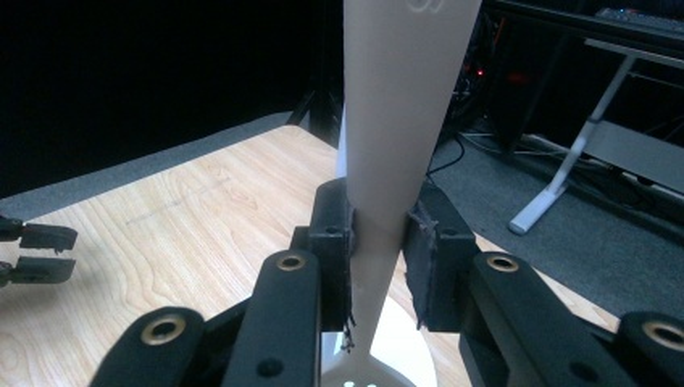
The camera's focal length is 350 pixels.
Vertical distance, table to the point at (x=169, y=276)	0 centimetres
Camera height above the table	33 centimetres
